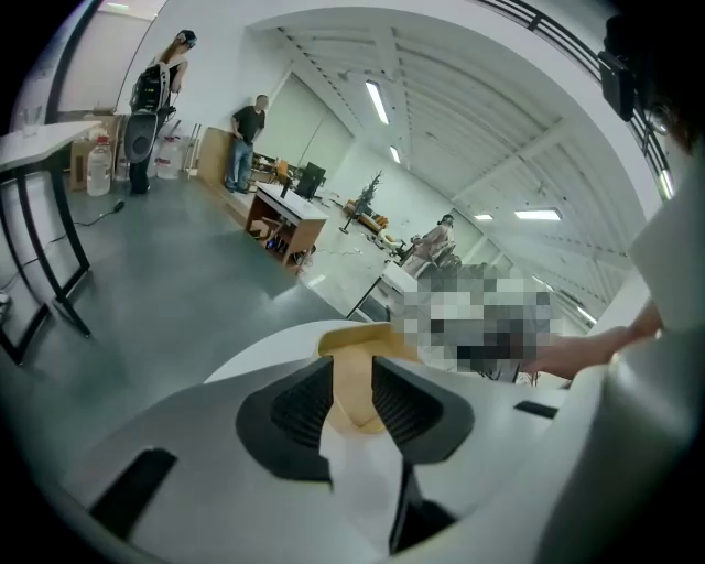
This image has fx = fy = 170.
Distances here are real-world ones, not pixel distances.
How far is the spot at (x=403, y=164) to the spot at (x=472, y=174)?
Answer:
~7.5 ft
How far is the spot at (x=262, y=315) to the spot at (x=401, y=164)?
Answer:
~18.1 ft
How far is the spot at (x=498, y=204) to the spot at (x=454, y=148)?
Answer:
~5.9 ft
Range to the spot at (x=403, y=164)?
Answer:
~14.4 ft
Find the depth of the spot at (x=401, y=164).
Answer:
~14.4 ft
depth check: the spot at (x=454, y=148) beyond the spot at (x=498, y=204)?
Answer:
no
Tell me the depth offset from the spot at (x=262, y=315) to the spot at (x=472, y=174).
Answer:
~6.2 ft
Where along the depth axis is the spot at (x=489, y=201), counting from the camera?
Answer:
~10.5 ft
